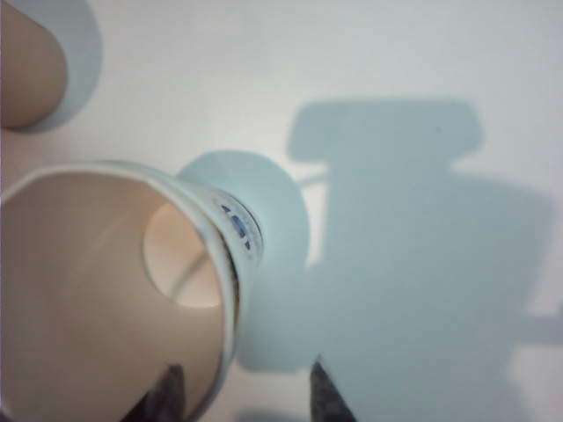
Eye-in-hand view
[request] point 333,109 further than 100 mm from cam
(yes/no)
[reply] yes
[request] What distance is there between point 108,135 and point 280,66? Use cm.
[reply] 9.2 cm
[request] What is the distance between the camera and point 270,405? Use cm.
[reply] 20.5 cm
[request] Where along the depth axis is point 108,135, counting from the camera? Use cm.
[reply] 20.1 cm
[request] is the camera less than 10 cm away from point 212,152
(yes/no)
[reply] no
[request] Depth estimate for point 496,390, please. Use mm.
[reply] 190 mm
